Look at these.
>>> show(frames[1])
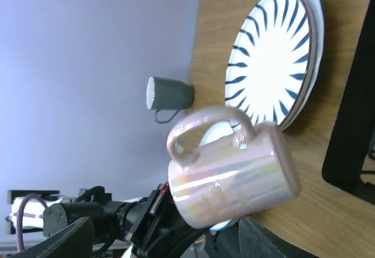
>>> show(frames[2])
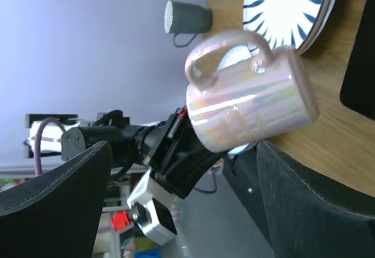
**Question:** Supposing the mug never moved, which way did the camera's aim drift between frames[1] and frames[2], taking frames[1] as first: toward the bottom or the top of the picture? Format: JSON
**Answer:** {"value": "the bottom"}

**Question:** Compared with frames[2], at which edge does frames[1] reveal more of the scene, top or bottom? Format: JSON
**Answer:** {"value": "top"}

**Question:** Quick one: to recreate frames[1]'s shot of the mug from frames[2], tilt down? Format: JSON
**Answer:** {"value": "no"}

